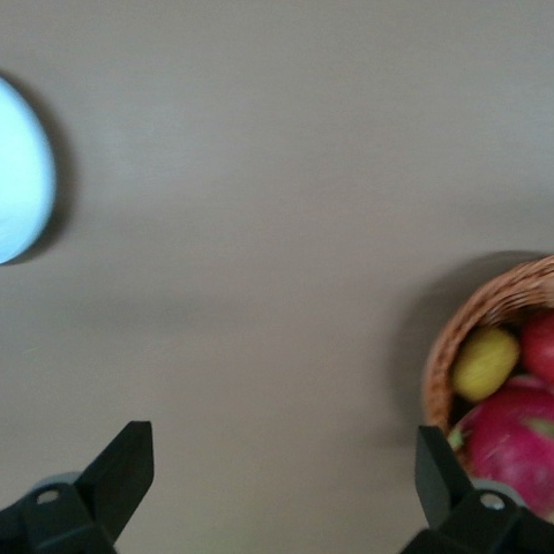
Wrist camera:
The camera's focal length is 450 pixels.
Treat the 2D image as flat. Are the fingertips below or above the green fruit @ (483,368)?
below
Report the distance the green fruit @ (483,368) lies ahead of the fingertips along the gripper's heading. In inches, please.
approximately 9in
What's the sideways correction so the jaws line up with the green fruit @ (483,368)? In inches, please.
6in right
